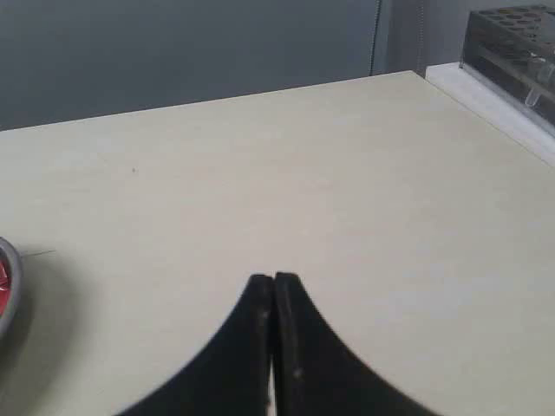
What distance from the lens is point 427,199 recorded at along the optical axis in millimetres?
429

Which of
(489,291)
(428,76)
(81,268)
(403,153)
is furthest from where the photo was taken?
(428,76)

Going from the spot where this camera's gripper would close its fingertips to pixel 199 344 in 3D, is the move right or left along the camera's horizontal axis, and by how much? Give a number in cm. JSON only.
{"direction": "left", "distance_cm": 5.4}

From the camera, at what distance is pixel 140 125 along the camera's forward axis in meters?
0.601

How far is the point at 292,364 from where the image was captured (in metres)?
0.074

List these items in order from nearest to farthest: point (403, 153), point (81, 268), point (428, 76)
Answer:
point (81, 268) → point (403, 153) → point (428, 76)

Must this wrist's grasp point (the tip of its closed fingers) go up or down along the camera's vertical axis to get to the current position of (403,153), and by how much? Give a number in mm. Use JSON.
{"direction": "up", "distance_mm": 74}

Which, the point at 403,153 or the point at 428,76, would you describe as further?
the point at 428,76

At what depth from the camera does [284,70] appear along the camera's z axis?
35.82 inches

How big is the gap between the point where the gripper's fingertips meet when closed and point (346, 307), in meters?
0.222

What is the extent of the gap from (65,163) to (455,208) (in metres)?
0.447

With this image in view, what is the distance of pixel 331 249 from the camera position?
1.246ft

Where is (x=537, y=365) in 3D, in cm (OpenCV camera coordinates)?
(17.1, 11.5, 28.2)

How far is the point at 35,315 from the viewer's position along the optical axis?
0.339 metres

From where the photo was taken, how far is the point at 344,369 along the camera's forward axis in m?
0.072

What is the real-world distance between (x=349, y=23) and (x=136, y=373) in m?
0.799

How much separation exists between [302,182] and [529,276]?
8.89 inches

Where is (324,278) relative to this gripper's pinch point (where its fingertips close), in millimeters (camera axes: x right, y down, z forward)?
(40, 42, 232)

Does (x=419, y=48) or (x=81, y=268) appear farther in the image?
(x=419, y=48)

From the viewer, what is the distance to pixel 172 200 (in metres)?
0.451

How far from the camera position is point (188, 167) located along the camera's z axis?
50.3 centimetres

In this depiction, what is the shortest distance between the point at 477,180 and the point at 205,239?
11.26 inches

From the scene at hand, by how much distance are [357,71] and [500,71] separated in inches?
15.39

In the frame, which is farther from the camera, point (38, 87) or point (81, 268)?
point (38, 87)

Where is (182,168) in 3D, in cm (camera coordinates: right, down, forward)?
(-11.0, -2.5, 50.2)

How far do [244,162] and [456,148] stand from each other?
25.0 cm

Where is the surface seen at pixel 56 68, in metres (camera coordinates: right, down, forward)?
(-0.396, -0.220, 0.779)
